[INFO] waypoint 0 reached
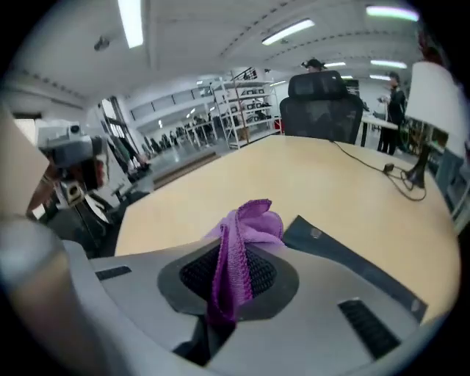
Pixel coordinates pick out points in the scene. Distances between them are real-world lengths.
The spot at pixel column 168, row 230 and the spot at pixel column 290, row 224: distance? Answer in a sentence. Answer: Taking depth into account, the spot at pixel column 168, row 230 and the spot at pixel column 290, row 224 are 28.3 centimeters apart.
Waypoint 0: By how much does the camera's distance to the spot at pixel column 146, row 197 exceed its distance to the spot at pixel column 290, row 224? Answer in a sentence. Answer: The depth of the spot at pixel column 146, row 197 exceeds that of the spot at pixel column 290, row 224 by 25.1 centimeters.
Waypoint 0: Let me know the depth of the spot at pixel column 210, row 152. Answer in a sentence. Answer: The spot at pixel column 210, row 152 sits 290.3 centimeters from the camera.
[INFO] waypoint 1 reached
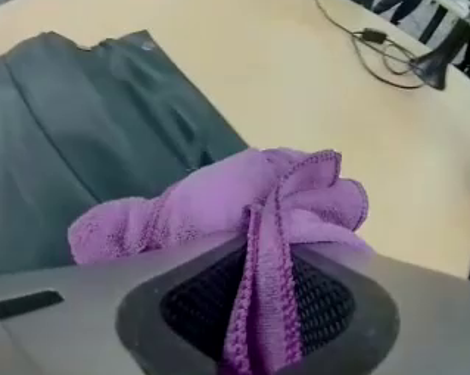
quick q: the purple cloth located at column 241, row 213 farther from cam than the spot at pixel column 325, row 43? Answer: No
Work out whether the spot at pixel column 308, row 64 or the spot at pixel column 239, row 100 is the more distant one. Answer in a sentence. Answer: Checking the spot at pixel column 308, row 64 against the spot at pixel column 239, row 100, the farther from the camera turns out to be the spot at pixel column 308, row 64.
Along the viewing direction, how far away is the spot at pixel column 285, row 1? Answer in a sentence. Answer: By my estimate, the spot at pixel column 285, row 1 is 38.1 centimeters from the camera.
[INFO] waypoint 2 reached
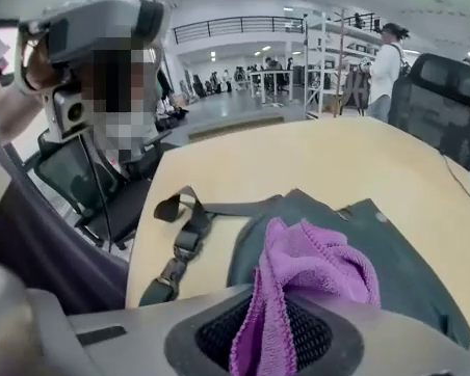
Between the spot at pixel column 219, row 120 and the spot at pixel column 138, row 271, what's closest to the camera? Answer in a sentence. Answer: In the comparison between the spot at pixel column 219, row 120 and the spot at pixel column 138, row 271, the closer to the camera is the spot at pixel column 138, row 271.
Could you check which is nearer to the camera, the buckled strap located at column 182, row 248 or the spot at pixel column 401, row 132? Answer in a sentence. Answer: In the depth comparison of the buckled strap located at column 182, row 248 and the spot at pixel column 401, row 132, the closer one is the buckled strap located at column 182, row 248.
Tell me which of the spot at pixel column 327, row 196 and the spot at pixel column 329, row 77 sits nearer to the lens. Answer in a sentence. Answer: Of the spot at pixel column 327, row 196 and the spot at pixel column 329, row 77, the shallower in depth is the spot at pixel column 327, row 196.
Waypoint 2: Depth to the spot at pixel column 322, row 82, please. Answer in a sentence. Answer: From the lens, the spot at pixel column 322, row 82 is about 226.4 centimeters away.
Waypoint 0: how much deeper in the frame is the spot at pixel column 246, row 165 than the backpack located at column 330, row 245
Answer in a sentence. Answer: Taking the backpack located at column 330, row 245 as the reference, the spot at pixel column 246, row 165 is farther away by 32.4 centimeters.
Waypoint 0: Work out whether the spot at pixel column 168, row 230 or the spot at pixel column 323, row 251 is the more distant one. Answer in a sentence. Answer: Between the spot at pixel column 168, row 230 and the spot at pixel column 323, row 251, the object deeper in the scene is the spot at pixel column 168, row 230.
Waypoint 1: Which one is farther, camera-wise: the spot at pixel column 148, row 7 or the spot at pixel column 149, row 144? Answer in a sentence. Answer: Of the spot at pixel column 148, row 7 and the spot at pixel column 149, row 144, the more distant from the viewpoint is the spot at pixel column 148, row 7.
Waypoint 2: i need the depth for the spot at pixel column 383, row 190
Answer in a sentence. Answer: Looking through the camera, the spot at pixel column 383, row 190 is about 23.1 centimeters away.
